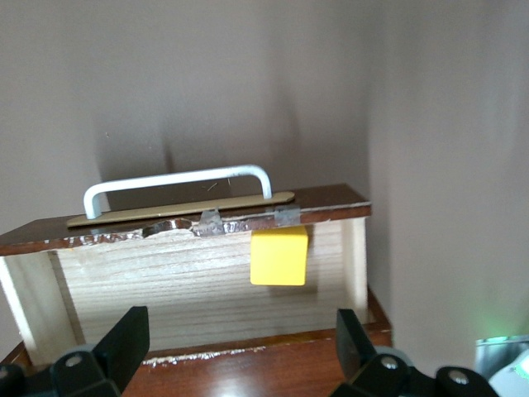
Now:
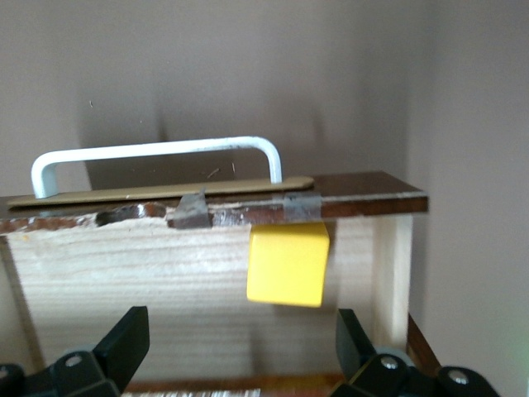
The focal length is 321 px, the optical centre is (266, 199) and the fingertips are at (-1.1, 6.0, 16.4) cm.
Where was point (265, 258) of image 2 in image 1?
[263, 254]
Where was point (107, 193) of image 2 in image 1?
[142, 211]
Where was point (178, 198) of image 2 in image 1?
[199, 214]
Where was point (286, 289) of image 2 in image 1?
[279, 275]
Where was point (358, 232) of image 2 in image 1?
[330, 230]
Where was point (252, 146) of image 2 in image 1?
[249, 174]
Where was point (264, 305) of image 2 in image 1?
[262, 289]
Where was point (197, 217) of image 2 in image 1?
[215, 227]
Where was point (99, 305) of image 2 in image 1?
[131, 299]
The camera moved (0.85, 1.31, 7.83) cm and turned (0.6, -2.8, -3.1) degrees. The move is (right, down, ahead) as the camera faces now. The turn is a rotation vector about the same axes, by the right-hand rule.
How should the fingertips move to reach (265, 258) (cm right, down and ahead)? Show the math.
In image 1: (263, 254)
Lens distortion: small, but the point shifts too little to triangulate reliably
Depth by eye ≈ 19.9 cm
Right of the camera = (x - centre x) × depth / focal length = (265 - 266) × 19.9 / 321 = -0.1 cm
Down from the camera = (y - centre y) × depth / focal length = (258 - 199) × 19.9 / 321 = 3.7 cm
From the fingertips = (right, down, depth) - fingertips = (-0.1, 3.7, 19.9) - (-1.1, 6.0, 16.4) = (1.0, -2.3, 3.5) cm
Between the fingers? no
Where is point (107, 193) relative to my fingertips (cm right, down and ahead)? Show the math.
In image 1: (142, 211)
Lens distortion: small
With the camera's turn undone = (142, 211) rotated by (-0.6, 2.8, 3.1) degrees = (159, 208)
Parallax in x = 159 - 107 = 52 px
Pixels from centre = 159 - 266 = -107 px
Depth = (focal length × move right - pixels from centre × move ahead) / parallax = (321 × 0.85 - (-107) × 7.83) / 52 = (272.85 - (-837.81)) / 52 = 1110.66 / 52 = 21.4 cm
Right of the camera = (x - centre x) × depth / focal length = (107 - 266) × 21.4 / 321 = -10.6 cm
Down from the camera = (y - centre y) × depth / focal length = (193 - 199) × 21.4 / 321 = -0.4 cm
From the fingertips = (right, down, depth) - fingertips = (-10.6, -0.4, 21.4) - (-1.1, 6.0, 16.4) = (-9.5, -6.4, 5.0) cm
Between the fingers? no
